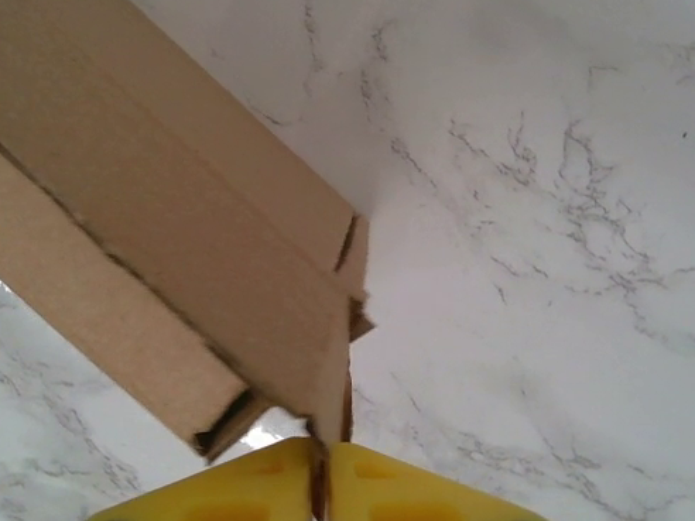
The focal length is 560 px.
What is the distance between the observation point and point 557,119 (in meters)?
0.267

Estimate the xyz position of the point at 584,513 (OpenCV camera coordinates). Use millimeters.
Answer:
(121, 130, 293)

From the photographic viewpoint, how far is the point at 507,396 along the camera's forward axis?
28.5 cm

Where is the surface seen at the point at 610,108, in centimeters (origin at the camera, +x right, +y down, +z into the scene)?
(12.4, -7.2, 26.6)

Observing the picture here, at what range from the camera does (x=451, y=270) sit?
0.276m

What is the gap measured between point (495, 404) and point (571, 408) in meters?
0.038

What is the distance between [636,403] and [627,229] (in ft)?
0.287

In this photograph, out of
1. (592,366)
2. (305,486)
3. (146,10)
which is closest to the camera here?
(305,486)

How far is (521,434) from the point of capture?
0.942 ft

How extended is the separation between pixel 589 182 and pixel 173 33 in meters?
0.213

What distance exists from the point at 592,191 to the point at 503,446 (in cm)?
13.5

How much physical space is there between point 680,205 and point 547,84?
8.7cm

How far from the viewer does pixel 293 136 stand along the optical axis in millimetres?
268

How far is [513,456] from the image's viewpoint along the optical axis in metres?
0.289

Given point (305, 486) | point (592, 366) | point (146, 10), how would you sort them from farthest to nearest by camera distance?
point (592, 366), point (146, 10), point (305, 486)

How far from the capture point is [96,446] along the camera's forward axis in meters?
0.289

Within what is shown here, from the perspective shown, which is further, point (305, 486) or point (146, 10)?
point (146, 10)

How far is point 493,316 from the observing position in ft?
0.917

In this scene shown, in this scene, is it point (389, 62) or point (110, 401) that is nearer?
point (389, 62)

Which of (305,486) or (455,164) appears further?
(455,164)

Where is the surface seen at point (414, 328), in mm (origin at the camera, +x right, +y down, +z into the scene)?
(33, 34, 280)

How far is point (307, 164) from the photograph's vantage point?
269 millimetres
